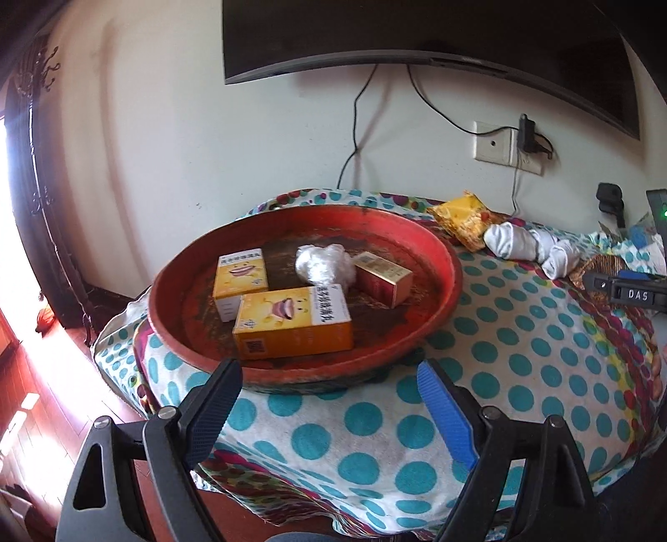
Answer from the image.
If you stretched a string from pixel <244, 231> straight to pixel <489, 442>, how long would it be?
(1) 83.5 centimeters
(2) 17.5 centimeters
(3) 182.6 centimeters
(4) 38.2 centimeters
4
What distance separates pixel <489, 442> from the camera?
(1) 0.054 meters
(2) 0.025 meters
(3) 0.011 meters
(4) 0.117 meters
1
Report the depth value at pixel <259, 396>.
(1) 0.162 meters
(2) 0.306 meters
1
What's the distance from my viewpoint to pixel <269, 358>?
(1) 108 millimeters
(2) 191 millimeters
2
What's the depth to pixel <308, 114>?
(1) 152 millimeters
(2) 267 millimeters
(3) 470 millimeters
3
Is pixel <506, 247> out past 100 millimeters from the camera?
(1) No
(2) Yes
2
